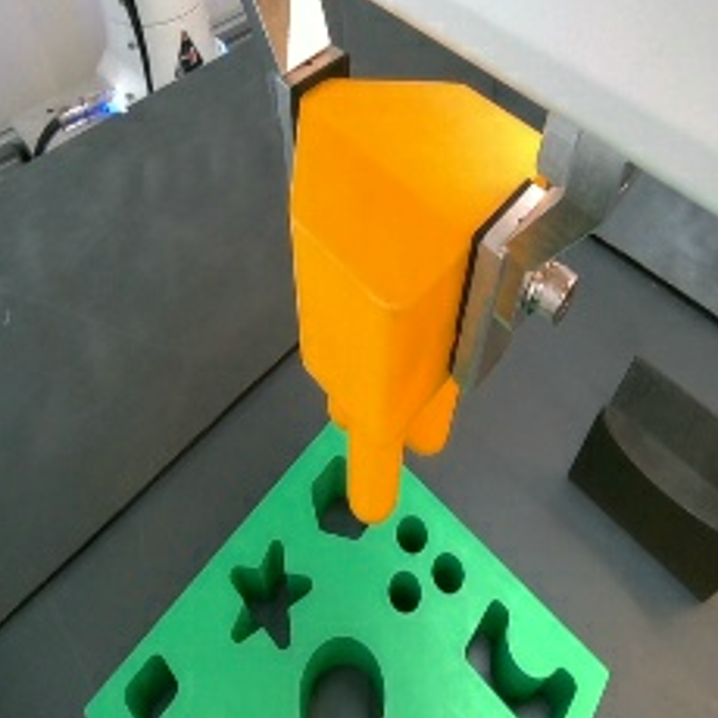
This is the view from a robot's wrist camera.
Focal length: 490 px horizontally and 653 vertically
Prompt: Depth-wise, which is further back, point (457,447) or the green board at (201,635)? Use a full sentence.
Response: Of point (457,447) and the green board at (201,635), the more remote from the camera is point (457,447).

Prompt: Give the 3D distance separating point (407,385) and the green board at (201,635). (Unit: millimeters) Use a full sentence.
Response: The green board at (201,635) lies at a distance from point (407,385) of about 248 millimeters.

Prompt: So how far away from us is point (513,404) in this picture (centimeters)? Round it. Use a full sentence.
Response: Point (513,404) appears at a camera distance of 46 centimeters.

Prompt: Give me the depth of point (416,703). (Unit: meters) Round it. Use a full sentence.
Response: The depth of point (416,703) is 0.29 meters.

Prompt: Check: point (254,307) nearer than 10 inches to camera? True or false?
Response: false

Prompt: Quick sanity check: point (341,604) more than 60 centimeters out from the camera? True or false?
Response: false

